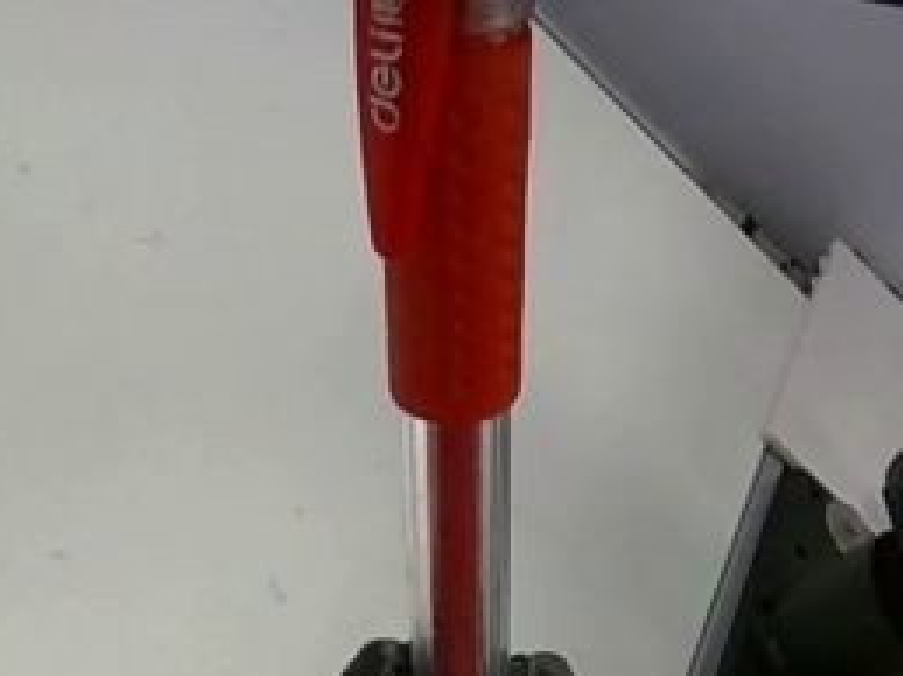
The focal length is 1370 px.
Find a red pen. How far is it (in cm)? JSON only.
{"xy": [446, 15], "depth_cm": 9.6}
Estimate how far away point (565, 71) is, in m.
0.648
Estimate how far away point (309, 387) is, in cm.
44.9
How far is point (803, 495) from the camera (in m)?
0.599
